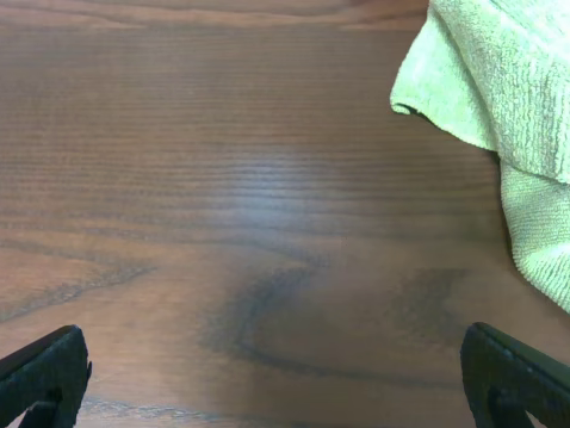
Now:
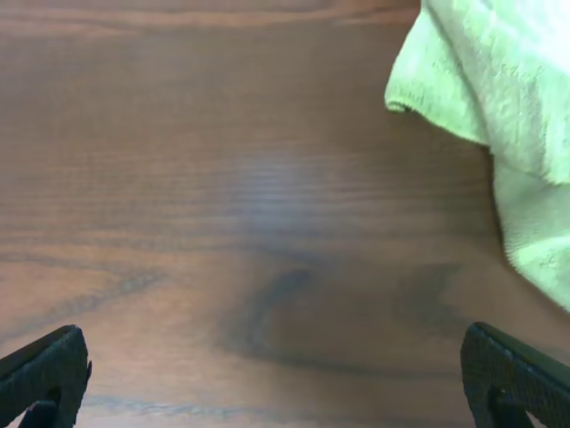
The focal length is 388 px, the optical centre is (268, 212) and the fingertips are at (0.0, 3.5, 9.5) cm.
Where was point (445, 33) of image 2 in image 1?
[452, 39]
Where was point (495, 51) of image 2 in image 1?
[506, 50]
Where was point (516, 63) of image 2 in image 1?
[528, 61]
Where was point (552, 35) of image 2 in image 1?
[563, 35]
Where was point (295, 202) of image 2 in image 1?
[294, 198]
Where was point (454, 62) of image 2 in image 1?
[461, 68]
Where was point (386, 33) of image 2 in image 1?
[392, 39]
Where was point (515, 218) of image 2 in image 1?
[524, 221]
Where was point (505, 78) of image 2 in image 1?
[516, 78]
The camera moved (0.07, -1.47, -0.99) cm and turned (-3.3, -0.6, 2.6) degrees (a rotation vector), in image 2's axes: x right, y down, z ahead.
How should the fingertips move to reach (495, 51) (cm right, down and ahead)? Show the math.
Match in image 1: (506, 50)
Lens distortion: small
Corrected for the turn = (506, 50) rotated by (3.3, 0.6, -2.6) degrees = (510, 11)
Disparity in y = 11 - 51 = -40 px
Pixels from centre = 11 - 212 = -201 px
Depth = (focal length × move down - pixels from centre × move ahead) / disparity = (388 × (-1.47) - (-201) × (-0.99)) / (-40) = (-570.36 - 198.99) / (-40) = -769.35 / (-40) = 19.2 cm
Right of the camera ≈ 11.4 cm
Down from the camera ≈ -8.1 cm
From the fingertips = (right, down, depth) - fingertips = (11.4, -8.1, 19.2) - (0.0, 3.5, 9.5) = (11.4, -11.6, 9.7) cm
Between the fingers? no
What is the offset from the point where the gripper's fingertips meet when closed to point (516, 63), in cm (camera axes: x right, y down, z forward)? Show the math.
Match in image 1: (528, 61)
Lens distortion: small
Corrected for the turn = (528, 61) rotated by (3.3, 0.6, -2.6) degrees = (533, 21)
Disparity in y = 21 - 63 = -42 px
Pixels from centre = 21 - 212 = -191 px
Depth = (focal length × move down - pixels from centre × move ahead) / disparity = (388 × (-1.47) - (-191) × (-0.99)) / (-42) = (-570.36 - 189.09) / (-42) = -759.45 / (-42) = 18.1 cm
Right of the camera = (x - centre x) × depth / focal length = (516 - 268) × 18.1 / 388 = 11.6 cm
Down from the camera = (y - centre y) × depth / focal length = (63 - 212) × 18.1 / 388 = -7.0 cm
From the fingertips = (right, down, depth) - fingertips = (11.6, -7.0, 18.1) - (0.0, 3.5, 9.5) = (11.6, -10.5, 8.6) cm
Between the fingers? no
